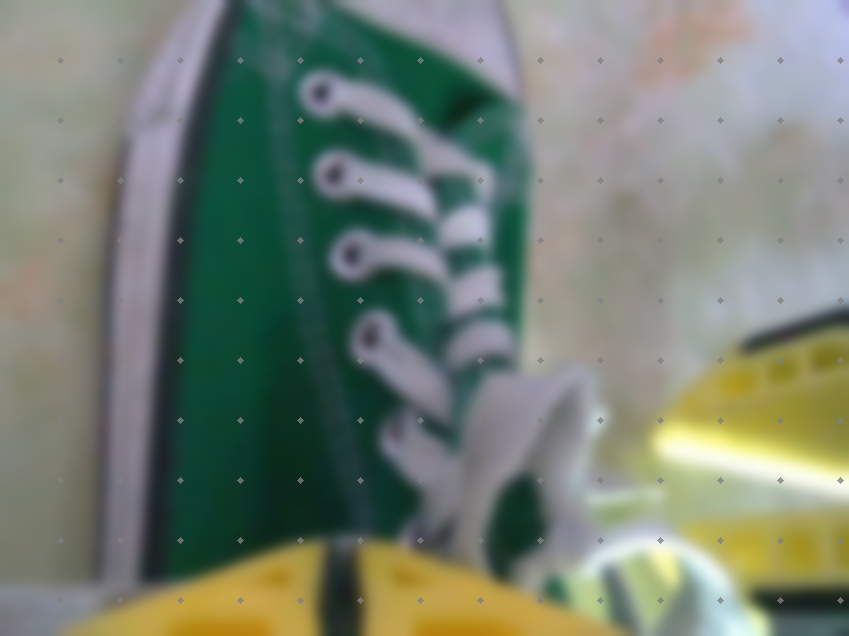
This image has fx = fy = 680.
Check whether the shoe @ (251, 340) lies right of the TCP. No.
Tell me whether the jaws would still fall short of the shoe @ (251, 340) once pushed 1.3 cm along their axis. Yes.
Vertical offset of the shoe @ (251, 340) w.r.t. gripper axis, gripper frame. 1.5 cm up.
